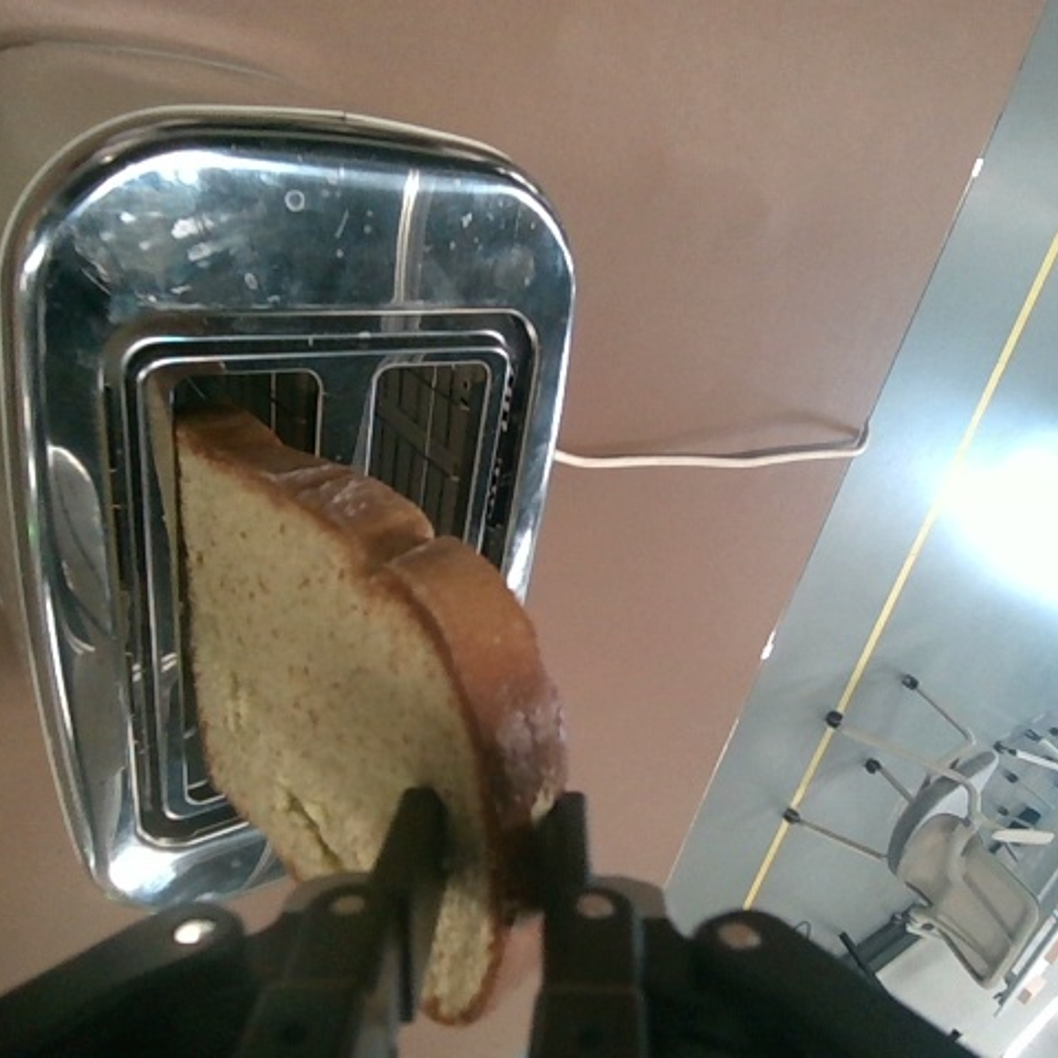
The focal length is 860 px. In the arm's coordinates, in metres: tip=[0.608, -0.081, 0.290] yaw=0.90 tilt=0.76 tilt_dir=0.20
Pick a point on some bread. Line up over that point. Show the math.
Bread: pixel (364, 655)
Where the gripper would land: (118, 370)
Gap right in the picture ~ -0.008 m, ignoring height (the point only appears right of the landing spot because of the viewpoint)
Gap up in the picture ~ 0.028 m, ignoring height (the point only appears below the landing spot because of the viewpoint)
Picture right, in the arm's axes = (cos(yaw), sin(yaw)) = (cos(0.90), sin(0.90)) = (0.622, 0.783)
Picture up, in the arm's axes = (-sin(yaw), cos(yaw)) = (-0.783, 0.622)
Move = gap right * picture right + gap up * picture up = -0.008 * (0.622, 0.783) + 0.028 * (-0.783, 0.622) = (-0.027, 0.011) m
Target = tip + move = (0.608, -0.081) + (-0.027, 0.011) = (0.581, -0.070) m
Length of the move = sqrt((-0.027)**2 + 0.011**2) = 0.029 m
Lined up to begin with (within 0.02 m)? 0.029 >= 0.02, so no
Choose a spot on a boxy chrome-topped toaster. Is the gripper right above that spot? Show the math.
Boxy chrome-topped toaster: pixel (164, 236)
Where the gripper would land: (118, 370)
Gap right in the picture ~ -0.009 m, ignoring height (the point only appears right of the landing spot because of the viewpoint)
Gap up in the picture ~ 0.094 m
Picture right, in the arm's axes = (cos(yaw), sin(yaw)) = (cos(0.90), sin(0.90)) = (0.622, 0.783)
Picture up, in the arm's axes = (-sin(yaw), cos(yaw)) = (-0.783, 0.622)
Move = gap right * picture right + gap up * picture up = -0.009 * (0.622, 0.783) + 0.094 * (-0.783, 0.622) = (-0.079, 0.051) m
Target = tip + move = (0.608, -0.081) + (-0.079, 0.051) = (0.529, -0.030) m
Length of the move = sqrt((-0.079)**2 + 0.051**2) = 0.094 m
Lined up (within 0.02 m)? 0.094 >= 0.02, so no
